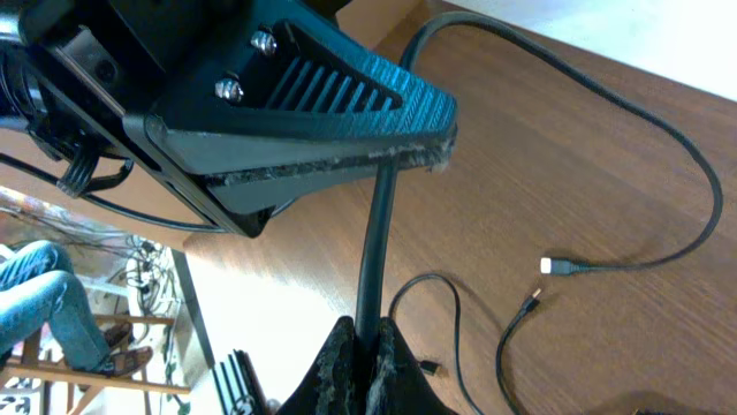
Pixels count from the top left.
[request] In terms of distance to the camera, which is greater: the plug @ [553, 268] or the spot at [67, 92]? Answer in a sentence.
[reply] I'd go with the plug @ [553, 268].
